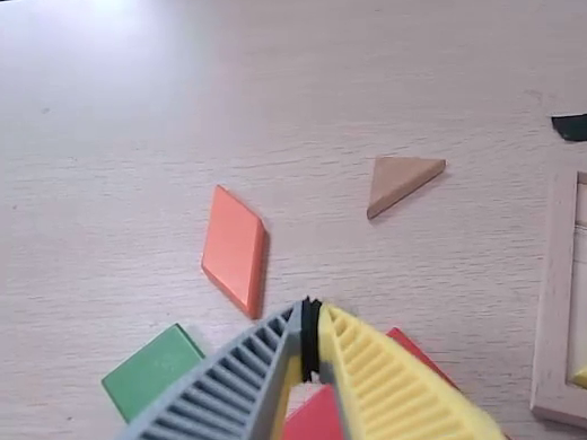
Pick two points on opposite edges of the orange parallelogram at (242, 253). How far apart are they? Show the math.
Actual size: about 2.9 cm
Edge pixels: (203, 249), (267, 256)
Size in the image = sqrt((267 - 203)^2 + (256 - 249)^2) = 64 px
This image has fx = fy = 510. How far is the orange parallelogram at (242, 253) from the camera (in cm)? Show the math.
Depth = focal length * actual size / size in the image = 510 * 2.9 / 64 = 23.1 cm
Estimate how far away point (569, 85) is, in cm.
27.5
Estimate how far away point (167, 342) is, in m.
0.207
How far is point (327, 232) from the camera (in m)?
0.239
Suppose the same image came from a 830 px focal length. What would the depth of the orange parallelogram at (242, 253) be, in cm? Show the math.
Depth = focal length * actual size / size in the image = 830 * 2.9 / 64 = 37.6 cm
